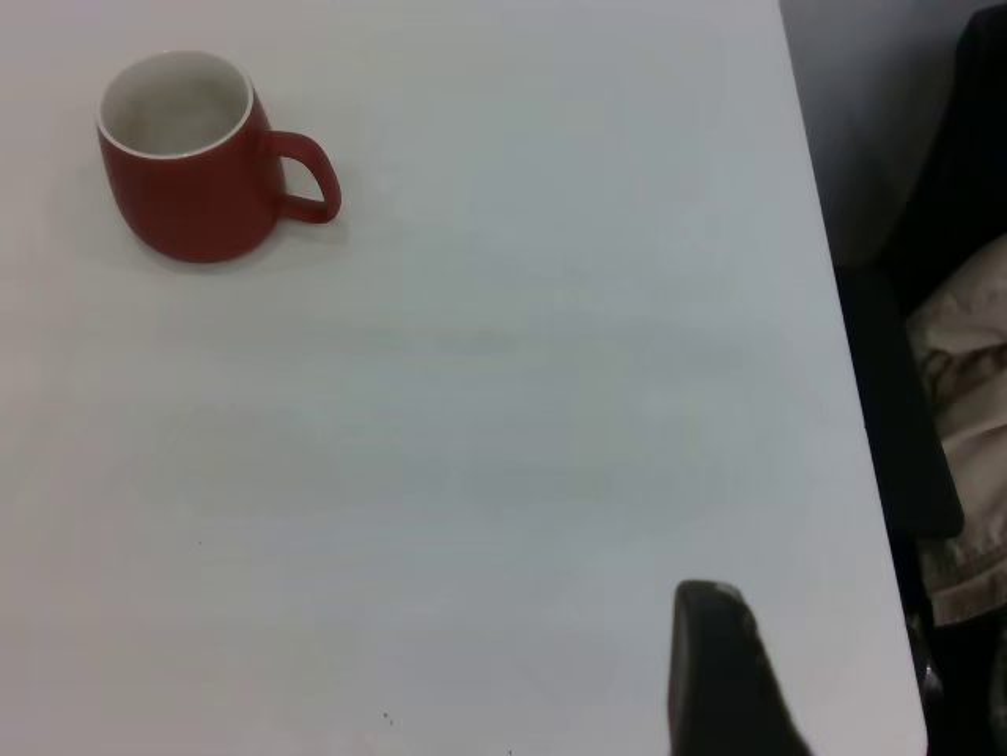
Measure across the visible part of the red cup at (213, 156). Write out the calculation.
True span ~ 11.5 cm
Endpoints: (174, 53), (250, 251)
Apparent span = sqrt((250 - 174)**2 + (251 - 53)**2) = 212 px
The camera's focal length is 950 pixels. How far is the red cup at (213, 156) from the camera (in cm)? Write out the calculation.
Depth = focal length * true span / apparent span = 950 * 11.5 / 212 = 51.5 cm
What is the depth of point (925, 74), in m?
0.97
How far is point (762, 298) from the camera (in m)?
0.58
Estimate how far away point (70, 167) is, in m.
0.59
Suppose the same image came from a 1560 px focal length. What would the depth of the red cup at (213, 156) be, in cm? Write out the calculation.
Depth = focal length * true span / apparent span = 1560 * 11.5 / 212 = 84.6 cm
